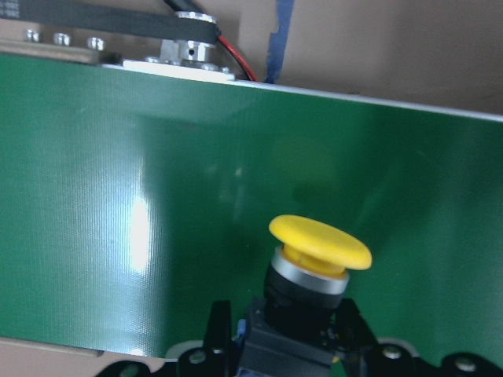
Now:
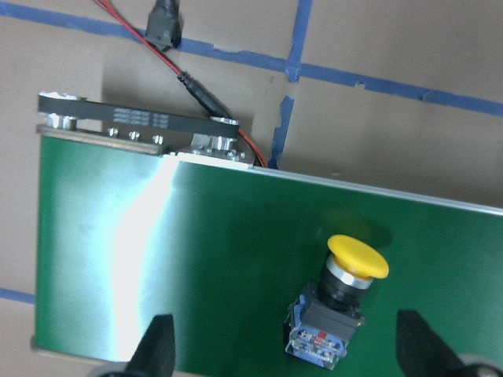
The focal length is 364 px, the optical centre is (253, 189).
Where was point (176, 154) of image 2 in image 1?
[121, 63]
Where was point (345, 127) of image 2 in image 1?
[367, 28]
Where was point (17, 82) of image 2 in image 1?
out of view
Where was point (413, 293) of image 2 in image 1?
[463, 250]
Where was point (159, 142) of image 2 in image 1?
[97, 47]
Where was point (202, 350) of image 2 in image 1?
[182, 328]
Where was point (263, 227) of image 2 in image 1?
[254, 166]
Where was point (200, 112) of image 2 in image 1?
[166, 15]
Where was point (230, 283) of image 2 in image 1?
[213, 243]
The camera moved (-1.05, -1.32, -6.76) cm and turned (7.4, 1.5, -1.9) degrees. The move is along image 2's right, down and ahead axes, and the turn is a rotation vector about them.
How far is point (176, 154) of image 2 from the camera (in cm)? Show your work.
Match in image 1: (121, 63)
Lens distortion: small
Without the rotation = (121, 63) rotated by (-7.4, -1.5, 1.9) degrees = (118, 108)
Parallax in x = 118 - 176 = -58 px
Pixels from centre = 118 - 253 = -135 px
Depth = (focal length * move right - pixels from centre * move ahead) / parallax = (364 * (-1.05) - (-135) * (-6.76)) / (-58) = (-382.2 - 912.6) / (-58) = -1294.8 / (-58) = 22.3 cm
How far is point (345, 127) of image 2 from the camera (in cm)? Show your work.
Match in image 1: (367, 28)
Lens distortion: small
Without the rotation = (367, 28) rotated by (-7.4, -1.5, 1.9) degrees = (356, 86)
Parallax in y = 86 - 127 = -41 px
Pixels from centre = 86 - 189 = -103 px
Depth = (focal length * move down - pixels from centre * move ahead) / parallax = (364 * (-1.32) - (-103) * (-6.76)) / (-41) = (-480.48 - 696.28) / (-41) = -1176.76 / (-41) = 28.7 cm
